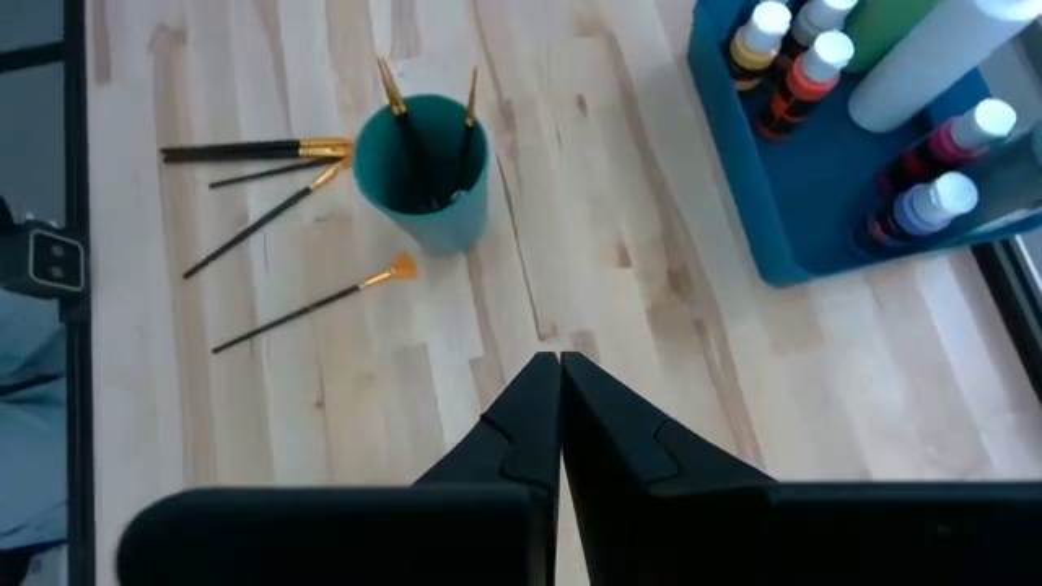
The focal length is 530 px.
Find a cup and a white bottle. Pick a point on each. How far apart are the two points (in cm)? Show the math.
Cup: at (411, 192), depth ≈ 40.9 cm
White bottle: at (967, 26), depth ≈ 33.7 cm
Offset in the image plane ≈ 38.4 cm
Depth offset = 40.9 - 33.7 = 7.2 cm
Distance = √(offset in the image plane² + depth offset²) = √(38.4² + 7.2²) = 39.1 cm
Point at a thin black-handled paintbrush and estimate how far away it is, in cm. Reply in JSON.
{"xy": [337, 165], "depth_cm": 46.3}
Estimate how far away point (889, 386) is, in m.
0.40
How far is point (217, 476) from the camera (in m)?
0.41
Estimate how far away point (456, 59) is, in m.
0.49
